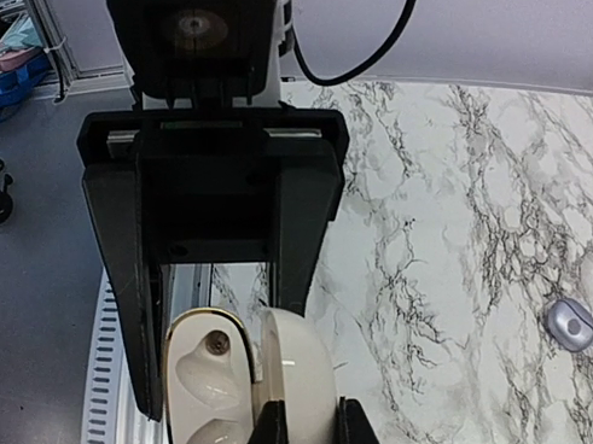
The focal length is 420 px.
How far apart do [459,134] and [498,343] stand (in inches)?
11.48

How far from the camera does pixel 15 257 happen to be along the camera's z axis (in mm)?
441

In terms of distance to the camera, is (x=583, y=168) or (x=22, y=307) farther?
(x=583, y=168)

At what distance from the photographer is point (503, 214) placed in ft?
1.53

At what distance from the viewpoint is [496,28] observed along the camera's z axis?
574mm

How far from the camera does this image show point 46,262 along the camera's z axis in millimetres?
438

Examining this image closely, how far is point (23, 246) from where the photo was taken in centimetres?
44.9

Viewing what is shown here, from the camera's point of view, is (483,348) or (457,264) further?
(457,264)

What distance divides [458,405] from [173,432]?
13.52 inches

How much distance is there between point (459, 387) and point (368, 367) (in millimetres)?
93

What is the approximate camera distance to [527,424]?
0.34m

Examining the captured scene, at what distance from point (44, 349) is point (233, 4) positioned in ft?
1.46

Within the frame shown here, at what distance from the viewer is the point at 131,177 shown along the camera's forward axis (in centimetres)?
12.4

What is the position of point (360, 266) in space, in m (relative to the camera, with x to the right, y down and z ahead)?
(0.068, 0.047, 0.436)

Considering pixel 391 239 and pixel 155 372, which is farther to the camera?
pixel 391 239

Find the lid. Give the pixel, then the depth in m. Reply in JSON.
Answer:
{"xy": [301, 380], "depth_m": 0.087}

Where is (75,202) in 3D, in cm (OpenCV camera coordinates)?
(-28.4, -2.4, 48.4)

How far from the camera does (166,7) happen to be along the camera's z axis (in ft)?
0.24
